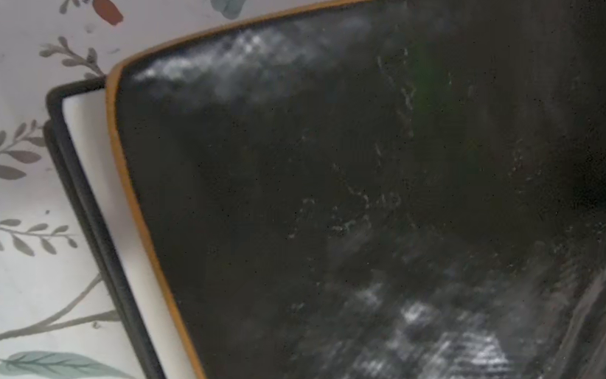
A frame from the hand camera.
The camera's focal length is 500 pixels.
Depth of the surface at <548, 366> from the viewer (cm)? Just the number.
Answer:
17.8
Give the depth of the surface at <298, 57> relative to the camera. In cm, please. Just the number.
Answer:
15.5
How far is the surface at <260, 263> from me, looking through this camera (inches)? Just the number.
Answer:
5.8
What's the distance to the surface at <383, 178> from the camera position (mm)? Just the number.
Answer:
165
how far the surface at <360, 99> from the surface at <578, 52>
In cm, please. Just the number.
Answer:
9.8
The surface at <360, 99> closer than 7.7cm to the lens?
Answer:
no
